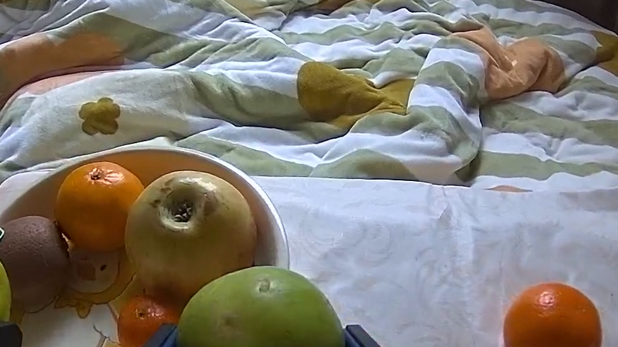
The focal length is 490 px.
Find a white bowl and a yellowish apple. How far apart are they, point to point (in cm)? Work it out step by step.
White bowl: at (274, 225), depth ≈ 26.4 cm
Yellowish apple: at (190, 228), depth ≈ 23.4 cm
Difference across the image ≈ 4.2 cm
Depth difference = 26.4 - 23.4 = 3.0 cm
Straight-line distance = √(difference across the image² + depth difference²) = √(4.2² + 3.0²) = 5.2 cm
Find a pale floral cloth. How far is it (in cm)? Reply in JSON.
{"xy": [447, 243], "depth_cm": 28.9}
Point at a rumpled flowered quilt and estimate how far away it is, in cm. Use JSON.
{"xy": [251, 79], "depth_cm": 69.6}
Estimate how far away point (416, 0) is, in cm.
91.1
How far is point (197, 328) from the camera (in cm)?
11.8
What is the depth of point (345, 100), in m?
0.657
